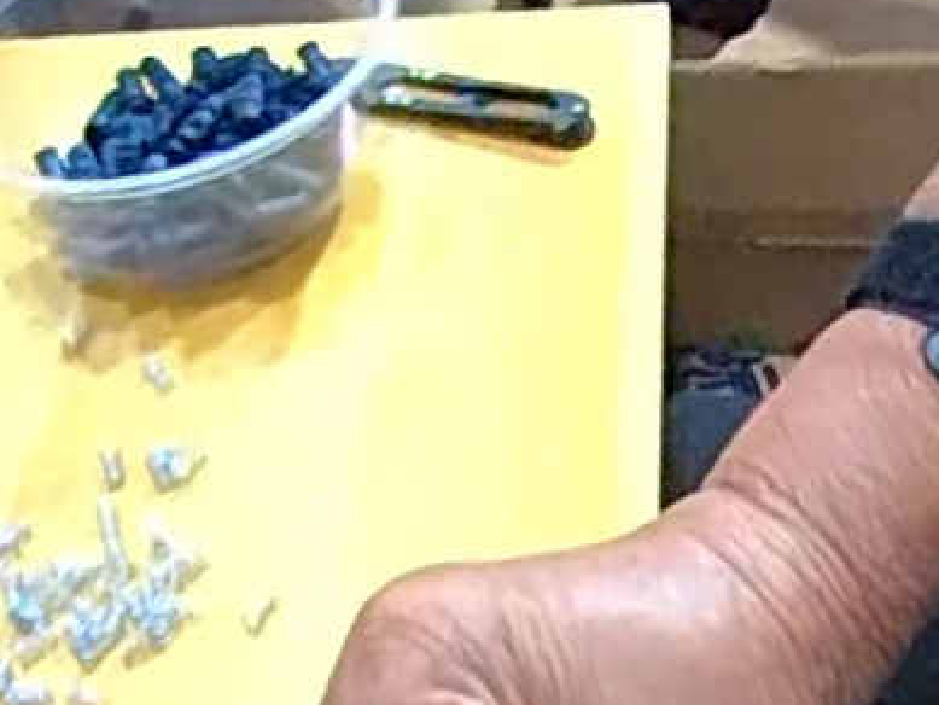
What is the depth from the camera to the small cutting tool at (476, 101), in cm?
53.2
